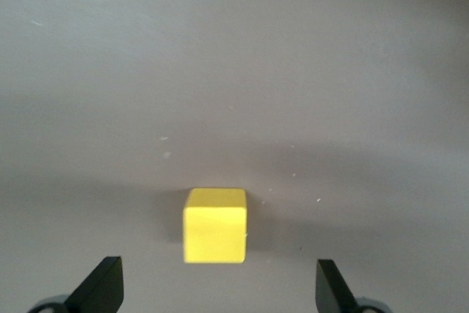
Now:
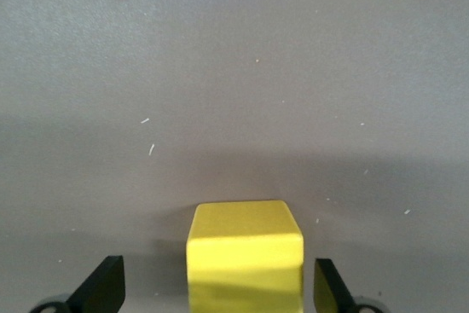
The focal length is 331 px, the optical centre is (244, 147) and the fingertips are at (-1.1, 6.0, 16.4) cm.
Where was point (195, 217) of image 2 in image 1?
[189, 195]
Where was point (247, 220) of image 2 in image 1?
[220, 199]
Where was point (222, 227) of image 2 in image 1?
[205, 202]
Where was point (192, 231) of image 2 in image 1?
[186, 204]
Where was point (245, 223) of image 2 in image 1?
[218, 201]
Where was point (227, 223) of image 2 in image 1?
[208, 199]
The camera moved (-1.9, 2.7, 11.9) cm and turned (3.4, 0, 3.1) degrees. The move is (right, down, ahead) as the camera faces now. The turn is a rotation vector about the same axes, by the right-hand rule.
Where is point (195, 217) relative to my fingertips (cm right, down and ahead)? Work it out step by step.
In image 1: (189, 195)
Lens distortion: small
Corrected for the turn = (189, 195) rotated by (-3.4, 0, -3.1) degrees = (192, 218)
Shift in x = 192 - 195 = -3 px, too small to triangulate
Depth by eye ~ 16.3 cm
Right of the camera = (x - centre x) * depth / focal length = (195 - 244) * 16.3 / 331 = -2.4 cm
Down from the camera = (y - centre y) * depth / focal length = (217 - 147) * 16.3 / 331 = 3.4 cm
Offset = (right, down, depth) - fingertips = (-2.4, 3.4, 16.3) - (-1.1, 6.0, 16.4) = (-1.3, -2.6, -0.1) cm
Between the fingers? no
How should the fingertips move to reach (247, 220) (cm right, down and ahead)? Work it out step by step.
In image 1: (220, 199)
Lens distortion: small
Corrected for the turn = (220, 199) rotated by (-3.4, 0, -3.1) degrees = (223, 221)
Shift in x = 223 - 247 = -24 px
Pixels from centre = 223 - 244 = -21 px
Depth = (focal length * move right - pixels from centre * move ahead) / shift = (331 * (-1.9) - (-21) * 11.9) / (-24) = (-628.9 - (-249.9)) / (-24) = -379 / (-24) = 15.8 cm
Right of the camera = (x - centre x) * depth / focal length = (247 - 244) * 15.8 / 331 = 0.1 cm
Down from the camera = (y - centre y) * depth / focal length = (220 - 147) * 15.8 / 331 = 3.5 cm
Offset = (right, down, depth) - fingertips = (0.1, 3.5, 15.8) - (-1.1, 6.0, 16.4) = (1.2, -2.5, -0.6) cm
Between the fingers? no
